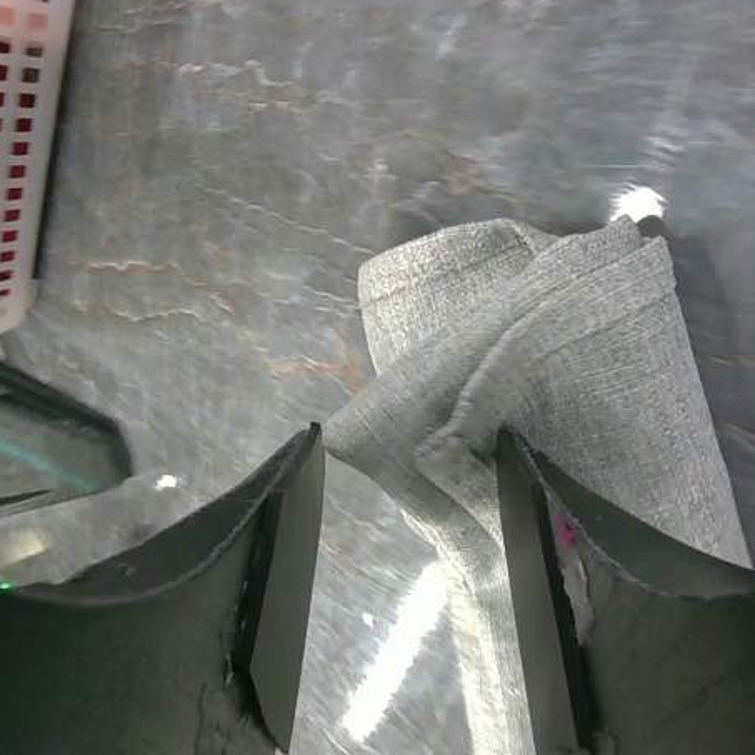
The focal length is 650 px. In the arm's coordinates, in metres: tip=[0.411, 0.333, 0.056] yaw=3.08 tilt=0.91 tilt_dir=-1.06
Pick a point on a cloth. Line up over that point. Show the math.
Cloth: at (500, 322)
Spot straight below the gripper: (426, 441)
Offset right in the picture: about 0.016 m
Offset up in the picture: about 0.029 m
Picture right, in the arm's axes = (cos(yaw), sin(yaw)) = (cos(3.08), sin(3.08)) = (-0.998, 0.062)
Picture up, in the arm's axes = (-sin(yaw), cos(yaw)) = (-0.062, -0.998)
Move = offset right * picture right + offset up * picture up = 0.016 * (-0.998, 0.062) + 0.029 * (-0.062, -0.998) = (-0.018, -0.028) m
New position = tip + move = (0.411, 0.333) + (-0.018, -0.028) = (0.393, 0.305) m
Distance to move = sqrt((-0.018)^2 + (-0.028)^2) = 0.033 m
Lined up already (within 0.02 m)? 0.033 >= 0.02, so no
